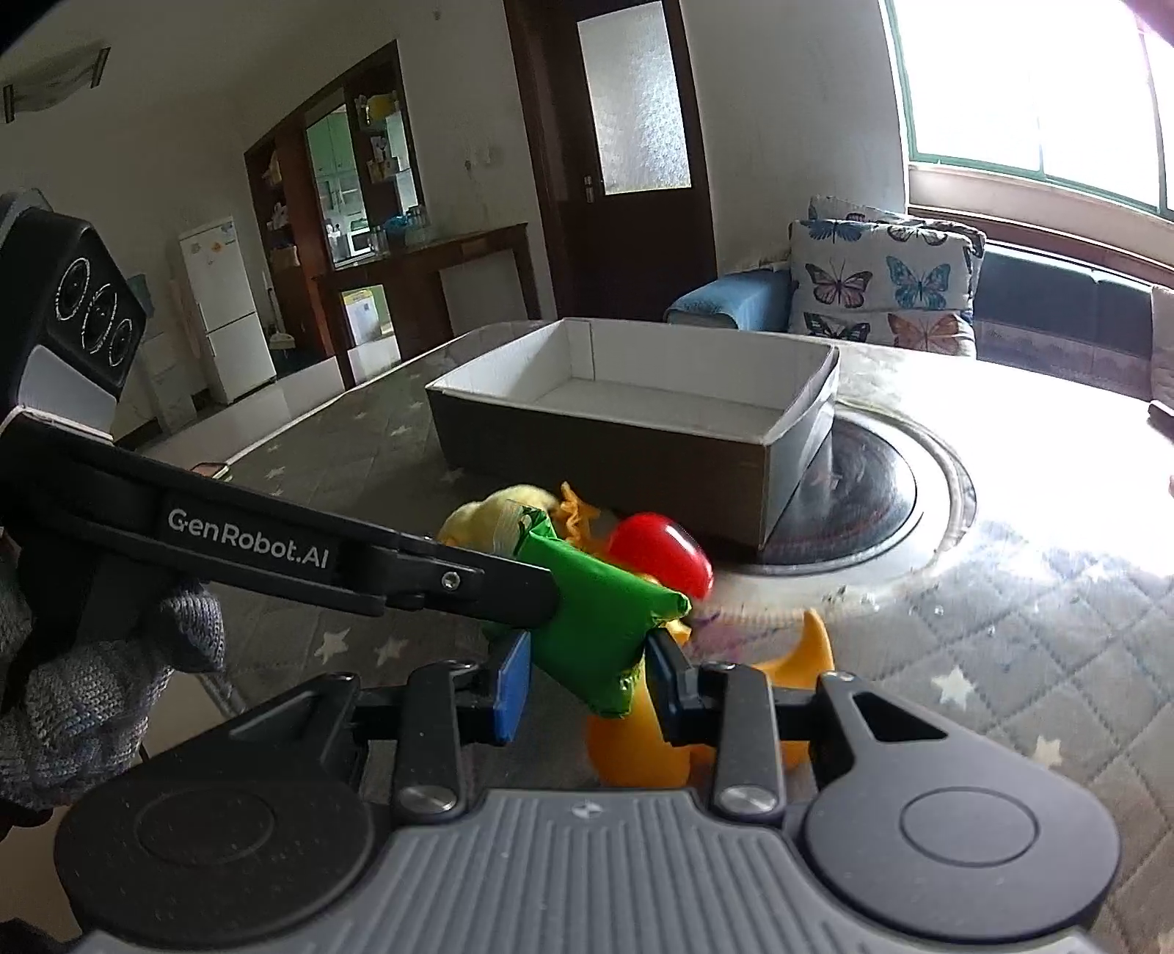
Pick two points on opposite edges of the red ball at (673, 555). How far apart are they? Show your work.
True size ≈ 5.1 cm
Opposite edges: (616, 528), (712, 574)
Size in the image = √((712 - 616)² + (574 - 528)²) = 106 px
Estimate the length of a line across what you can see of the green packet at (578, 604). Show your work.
True size ≈ 3.4 cm
Opposite edges: (541, 667), (604, 562)
Size in the image = √((604 - 541)² + (667 - 562)²) = 122 px
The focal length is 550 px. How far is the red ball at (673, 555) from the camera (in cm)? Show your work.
Depth = focal length × true size / size in the image = 550 × 5.1 / 106 = 26.5 cm
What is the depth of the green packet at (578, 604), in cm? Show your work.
Depth = focal length × true size / size in the image = 550 × 3.4 / 122 = 15.3 cm
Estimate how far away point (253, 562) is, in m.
0.090
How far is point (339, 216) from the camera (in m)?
3.704
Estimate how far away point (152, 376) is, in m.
3.137
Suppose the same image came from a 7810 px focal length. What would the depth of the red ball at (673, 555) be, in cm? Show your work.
Depth = focal length × true size / size in the image = 7810 × 5.1 / 106 = 375.8 cm
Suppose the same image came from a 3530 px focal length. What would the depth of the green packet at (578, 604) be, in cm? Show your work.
Depth = focal length × true size / size in the image = 3530 × 3.4 / 122 = 98.4 cm
